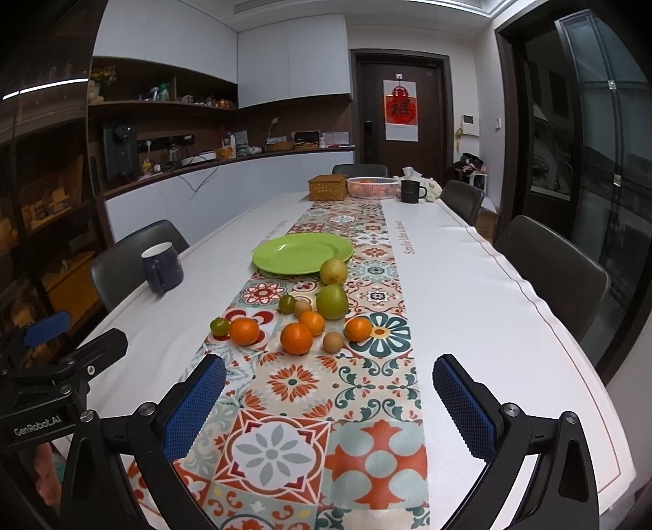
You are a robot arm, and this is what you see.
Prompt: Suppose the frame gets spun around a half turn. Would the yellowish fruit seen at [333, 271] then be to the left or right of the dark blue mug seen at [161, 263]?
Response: Left

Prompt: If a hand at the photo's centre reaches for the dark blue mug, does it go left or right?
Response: Left

